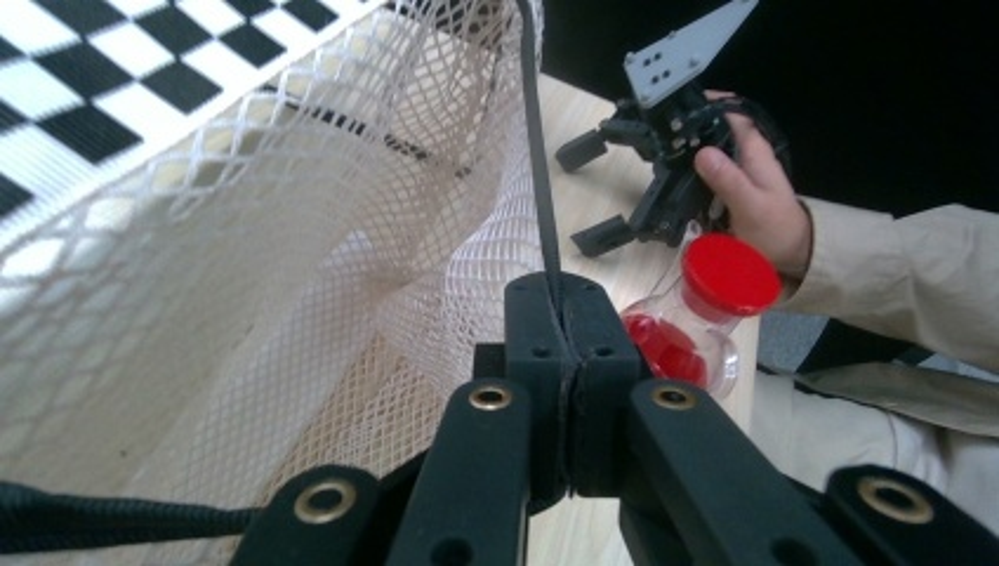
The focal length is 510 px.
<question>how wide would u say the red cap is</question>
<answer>~4.1 centimeters</answer>
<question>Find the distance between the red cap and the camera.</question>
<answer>~22.0 centimeters</answer>
